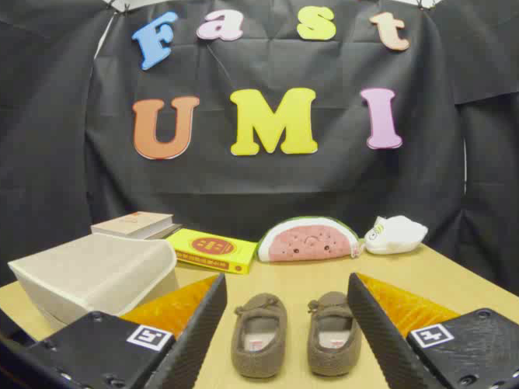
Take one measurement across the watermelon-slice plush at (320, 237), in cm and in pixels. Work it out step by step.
Actual size ≈ 28.3 cm
Endpoints: (261, 241), (357, 236)
Size in the image = √((357 - 261)² + (241 - 236)²) = 96 px
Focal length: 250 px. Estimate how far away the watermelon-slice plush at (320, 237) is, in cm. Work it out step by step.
Depth = focal length · actual size / size in the image = 250 · 28.3 / 96 = 73.7 cm
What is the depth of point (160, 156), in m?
0.993
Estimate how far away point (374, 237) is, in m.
0.724
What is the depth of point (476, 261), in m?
0.847
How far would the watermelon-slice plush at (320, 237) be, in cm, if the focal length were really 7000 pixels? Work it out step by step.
Depth = focal length · actual size / size in the image = 7000 · 28.3 / 96 = 2063.5 cm
